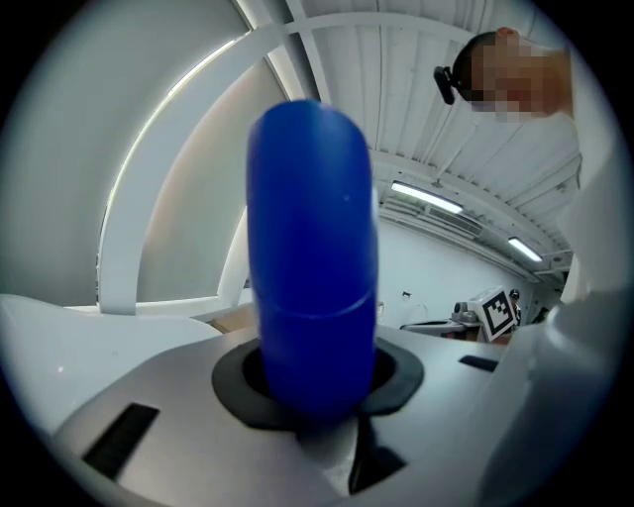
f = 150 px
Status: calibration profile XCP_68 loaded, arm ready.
Q1. What is the distance between the camera and pixel (387, 157)? Use a full sentence.
A1. In camera coordinates, pixel (387, 157) has a depth of 1.73 metres.

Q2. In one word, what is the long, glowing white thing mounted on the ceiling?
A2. Light

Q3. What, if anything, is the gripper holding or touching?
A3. A rounded blue object

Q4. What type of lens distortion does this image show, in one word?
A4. Fisheye

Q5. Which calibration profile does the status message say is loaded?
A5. XCP_68

Q6. Give me the depth of pixel (203, 244). Use a full sentence.
A6. From the viewpoint of this photo, pixel (203, 244) is 0.97 metres away.

Q7. Does pixel (435, 304) appear deeper in the image than the spot @ (312, 257)? Yes or no?
A7. yes

